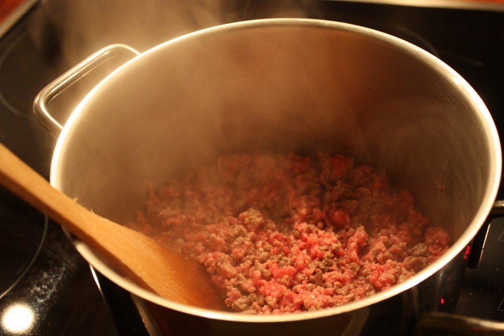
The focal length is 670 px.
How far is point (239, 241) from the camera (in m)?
0.452
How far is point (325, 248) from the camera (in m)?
0.441
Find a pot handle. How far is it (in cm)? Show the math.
Location: (73, 79)
Endpoints: (36, 116), (125, 45)
Apparent span = sqrt((125 - 36)^2 + (116 - 45)^2) = 114 px
Actual span: about 7.1 cm
Distance = focal length * actual span / apparent span = 670 * 7.1 / 114 = 41.7 cm
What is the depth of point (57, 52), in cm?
57.2
